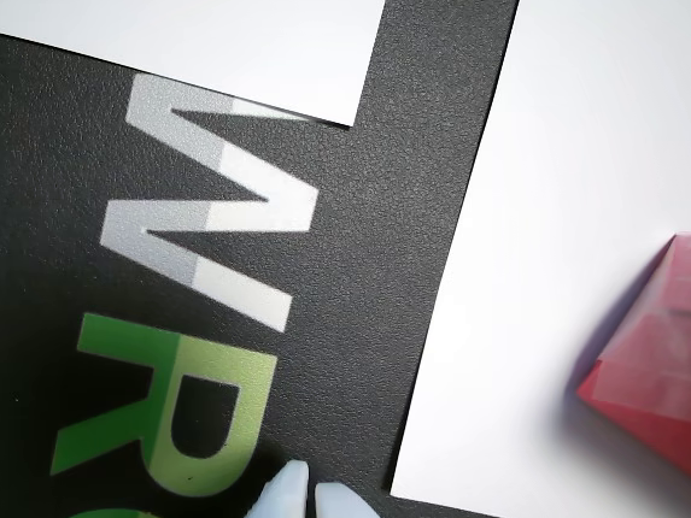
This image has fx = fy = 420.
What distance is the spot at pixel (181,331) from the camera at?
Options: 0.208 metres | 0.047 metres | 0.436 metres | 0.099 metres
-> 0.099 metres
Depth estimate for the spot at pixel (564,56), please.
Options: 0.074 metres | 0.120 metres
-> 0.120 metres
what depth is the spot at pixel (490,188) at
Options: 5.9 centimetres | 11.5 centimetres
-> 11.5 centimetres
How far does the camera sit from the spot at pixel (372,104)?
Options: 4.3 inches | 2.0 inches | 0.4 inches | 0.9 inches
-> 4.3 inches
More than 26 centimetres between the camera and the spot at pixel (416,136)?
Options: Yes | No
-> No
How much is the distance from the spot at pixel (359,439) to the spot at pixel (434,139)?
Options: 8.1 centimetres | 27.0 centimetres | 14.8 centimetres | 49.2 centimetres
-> 8.1 centimetres
